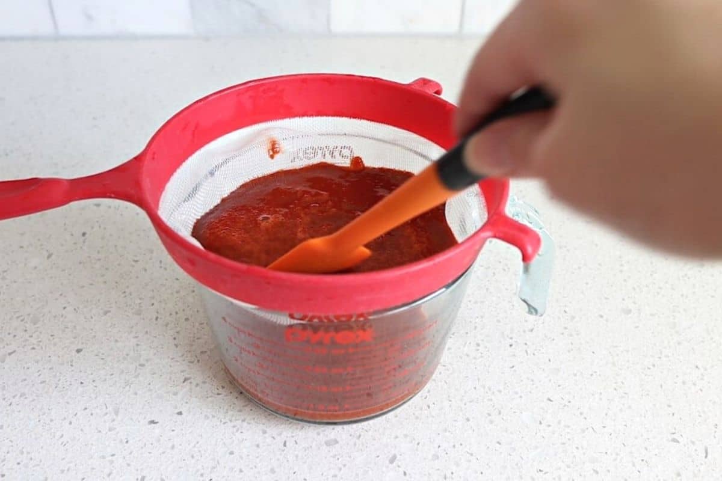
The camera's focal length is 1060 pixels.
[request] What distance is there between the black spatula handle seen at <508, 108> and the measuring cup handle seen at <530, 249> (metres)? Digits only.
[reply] 0.121
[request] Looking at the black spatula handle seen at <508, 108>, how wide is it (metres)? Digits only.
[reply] 0.023
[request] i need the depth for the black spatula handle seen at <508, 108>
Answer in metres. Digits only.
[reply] 0.433
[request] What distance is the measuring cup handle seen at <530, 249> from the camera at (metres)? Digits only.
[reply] 0.536
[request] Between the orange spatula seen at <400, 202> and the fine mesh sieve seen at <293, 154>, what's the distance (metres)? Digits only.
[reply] 0.195
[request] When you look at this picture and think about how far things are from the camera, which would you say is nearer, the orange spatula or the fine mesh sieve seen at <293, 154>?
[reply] orange spatula
